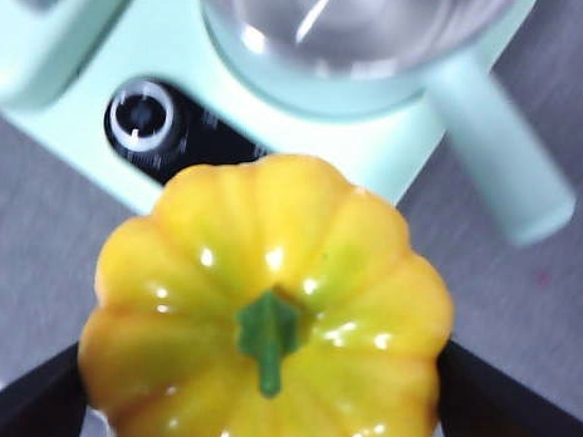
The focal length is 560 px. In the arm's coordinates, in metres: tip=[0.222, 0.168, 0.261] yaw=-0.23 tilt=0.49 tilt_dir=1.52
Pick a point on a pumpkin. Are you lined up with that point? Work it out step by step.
Pumpkin: at (265, 339)
Going straight down, the gripper lands at: (264, 358)
Gap right in the image ≈ 0.003 m
Gap up in the image ≈ 0.007 m
Image right, in the arm's axes = (cos(yaw), sin(yaw)) = (cos(-0.23), sin(-0.23)) = (0.974, -0.228)
Image up, in the arm's axes = (-sin(yaw), cos(yaw)) = (0.228, 0.974)
Move = gap right × image right + gap up × image up = 0.003 × (0.974, -0.228) + 0.007 × (0.228, 0.974) = (0.005, 0.006) m
New position = tip + move = (0.222, 0.168) + (0.005, 0.006) = (0.227, 0.174) m
Distance to move = √(0.005² + 0.006²) = 0.008 m
Lined up (within 0.02 m)? 0.008 < 0.02, so yes
